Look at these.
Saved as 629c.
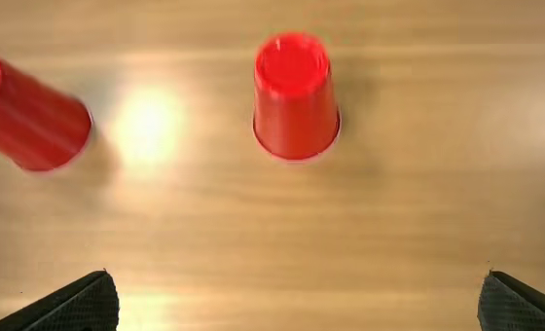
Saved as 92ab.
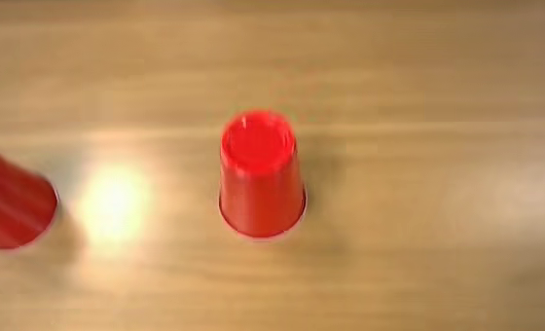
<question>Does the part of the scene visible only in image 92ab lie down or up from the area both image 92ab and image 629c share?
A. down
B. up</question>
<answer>B</answer>
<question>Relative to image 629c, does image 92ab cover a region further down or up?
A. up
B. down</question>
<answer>A</answer>
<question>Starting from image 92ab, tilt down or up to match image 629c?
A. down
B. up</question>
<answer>A</answer>
